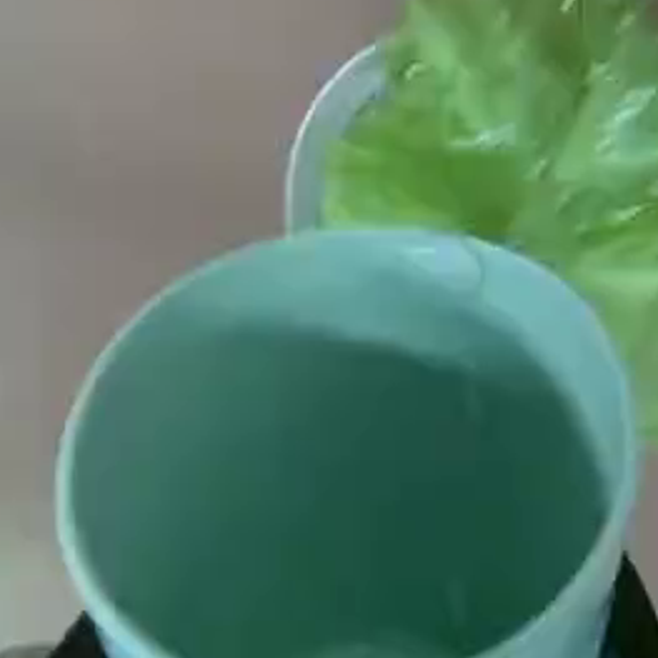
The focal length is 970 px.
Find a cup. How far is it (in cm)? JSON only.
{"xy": [346, 494], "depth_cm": 15.4}
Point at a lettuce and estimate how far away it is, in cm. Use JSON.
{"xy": [566, 156], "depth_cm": 23.2}
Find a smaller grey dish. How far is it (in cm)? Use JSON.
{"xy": [323, 141], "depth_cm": 28.4}
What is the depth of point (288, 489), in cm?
15.0
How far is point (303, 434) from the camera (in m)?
0.146
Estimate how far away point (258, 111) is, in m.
0.362
